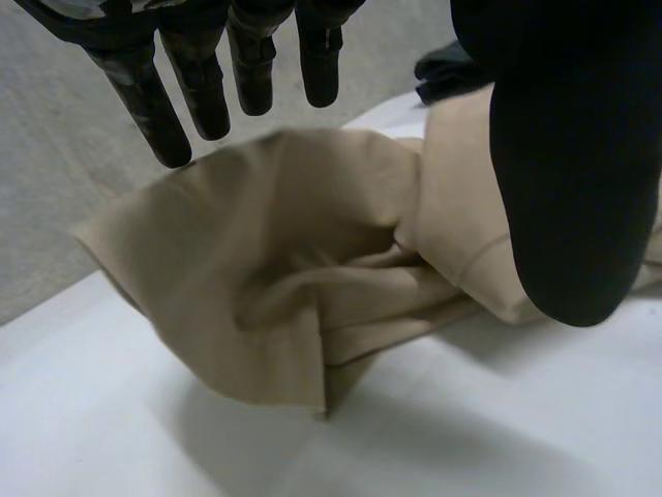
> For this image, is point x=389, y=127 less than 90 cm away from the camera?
yep
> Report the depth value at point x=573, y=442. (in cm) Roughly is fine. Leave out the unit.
15
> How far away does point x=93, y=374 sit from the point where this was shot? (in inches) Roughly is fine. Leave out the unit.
12
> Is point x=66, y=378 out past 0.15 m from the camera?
yep
